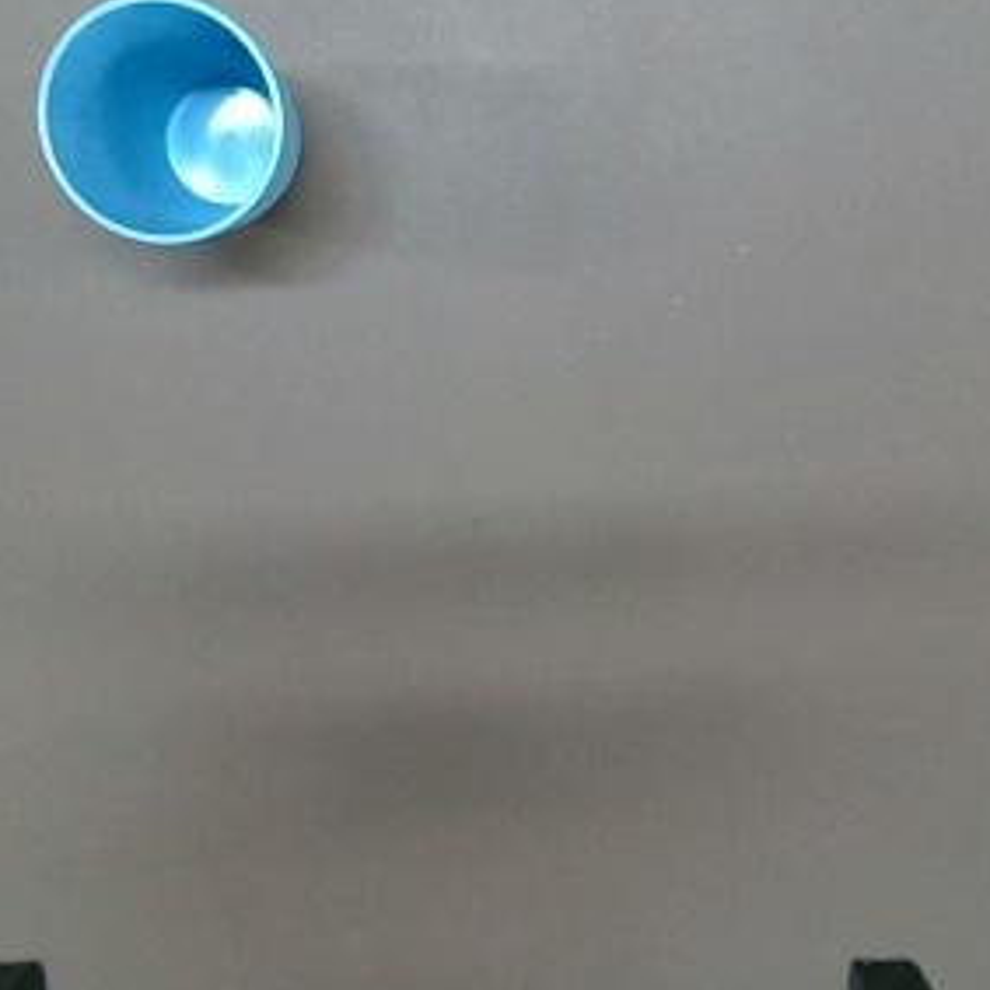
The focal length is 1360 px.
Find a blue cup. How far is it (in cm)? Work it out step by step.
Pixel: (166, 113)
Edges: (105, 3), (220, 232)
Span in the image = √((220 − 105)² + (232 − 3)²) = 256 px
True span ≈ 9.7 cm
Distance = focal length × true span / span in the image = 1360 × 9.7 / 256 = 51.5 cm
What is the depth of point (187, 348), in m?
0.546
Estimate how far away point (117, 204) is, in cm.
48.9
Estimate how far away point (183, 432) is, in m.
0.552
